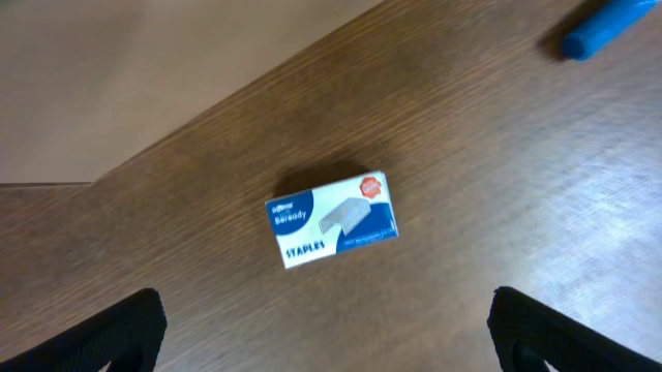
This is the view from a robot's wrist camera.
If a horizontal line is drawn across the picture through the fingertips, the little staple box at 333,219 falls above it.
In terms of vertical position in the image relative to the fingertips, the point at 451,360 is further down.
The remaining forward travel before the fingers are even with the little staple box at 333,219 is 2.1 in.
